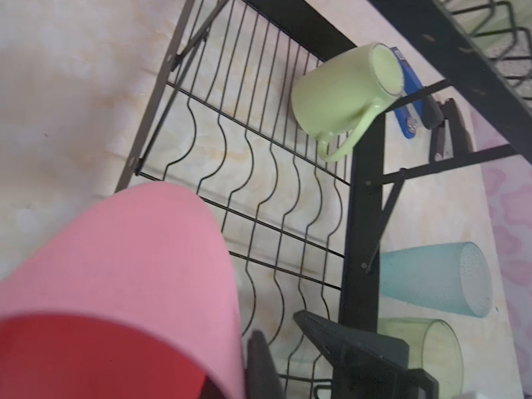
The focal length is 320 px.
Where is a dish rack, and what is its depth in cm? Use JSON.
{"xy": [300, 211], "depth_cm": 37.9}
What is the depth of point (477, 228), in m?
0.649
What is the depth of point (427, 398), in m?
0.218
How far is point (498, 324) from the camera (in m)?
0.608
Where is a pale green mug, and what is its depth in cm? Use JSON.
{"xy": [351, 88], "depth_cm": 33.5}
